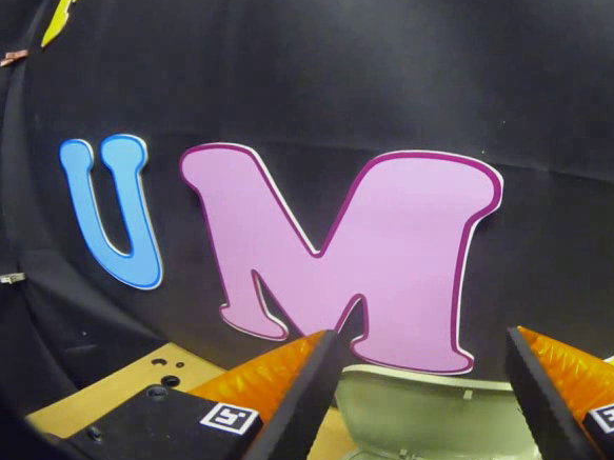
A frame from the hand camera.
The spot at pixel (399, 242) — depth in centimetres? No need to be exact. Reply in plain English.
Answer:
29cm.
I'm trying to figure out how much farther back the spot at pixel (215, 308) is than the spot at pixel (329, 203). Any idea in centimetres? No need to be exact. Reply in plain English.
Answer:
Approximately 18cm.
Need depth of the spot at pixel (273, 73) from the camera. Use centimetres. No need to be exact. Reply in plain English.
Answer:
I'd estimate 28cm.
